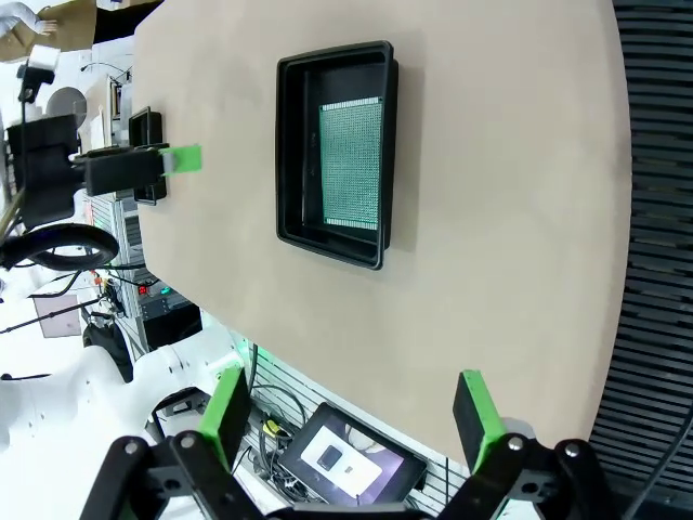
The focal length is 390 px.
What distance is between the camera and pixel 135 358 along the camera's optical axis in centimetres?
178.8

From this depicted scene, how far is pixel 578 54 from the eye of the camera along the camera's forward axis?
0.196 meters

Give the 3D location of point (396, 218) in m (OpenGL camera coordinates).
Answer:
(0.044, 0.046, -0.338)

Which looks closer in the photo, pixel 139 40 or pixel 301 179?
pixel 301 179

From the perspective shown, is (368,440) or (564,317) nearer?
(564,317)

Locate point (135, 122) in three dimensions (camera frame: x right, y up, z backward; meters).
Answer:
(-0.440, 0.307, -0.687)

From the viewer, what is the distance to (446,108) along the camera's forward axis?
0.907 ft

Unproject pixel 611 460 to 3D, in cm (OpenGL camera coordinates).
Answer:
(19.9, -14.3, -21.7)

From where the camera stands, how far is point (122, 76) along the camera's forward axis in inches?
99.69

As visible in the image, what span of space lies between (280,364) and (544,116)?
0.708m

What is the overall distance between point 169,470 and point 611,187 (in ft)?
0.898

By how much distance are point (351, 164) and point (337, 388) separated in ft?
0.868

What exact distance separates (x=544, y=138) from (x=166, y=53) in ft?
2.161

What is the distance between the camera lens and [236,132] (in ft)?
1.557

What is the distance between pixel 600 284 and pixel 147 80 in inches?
32.39

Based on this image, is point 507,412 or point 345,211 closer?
point 507,412

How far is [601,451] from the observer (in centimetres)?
22.3

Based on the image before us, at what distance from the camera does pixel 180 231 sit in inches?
26.36

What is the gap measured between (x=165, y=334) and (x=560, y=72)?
2.903 meters

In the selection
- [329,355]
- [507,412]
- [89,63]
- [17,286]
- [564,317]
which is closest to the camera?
[564,317]

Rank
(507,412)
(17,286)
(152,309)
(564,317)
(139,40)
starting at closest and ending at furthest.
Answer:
(564,317), (507,412), (139,40), (17,286), (152,309)

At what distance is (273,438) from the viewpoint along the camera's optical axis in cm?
84.3

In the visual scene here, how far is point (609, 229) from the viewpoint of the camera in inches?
8.50
